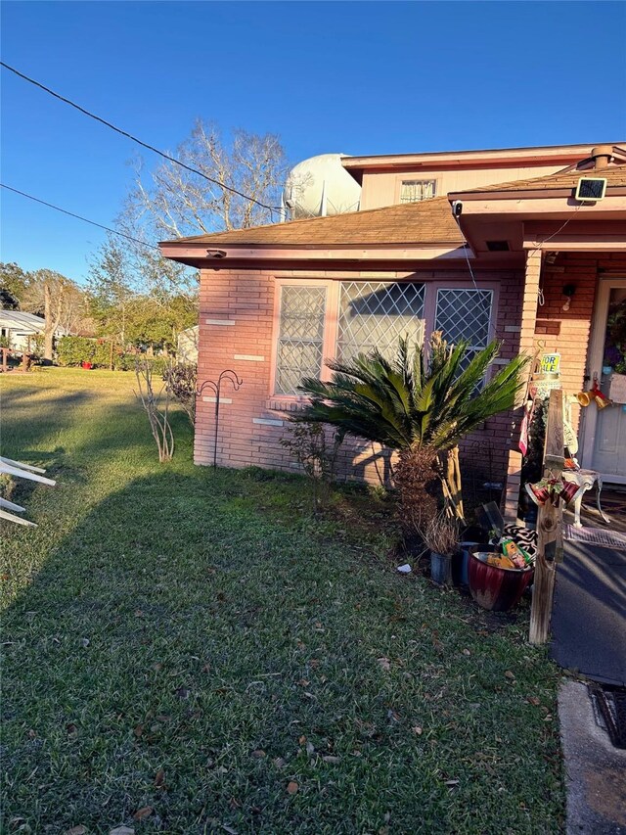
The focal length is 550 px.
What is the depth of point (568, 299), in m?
6.168
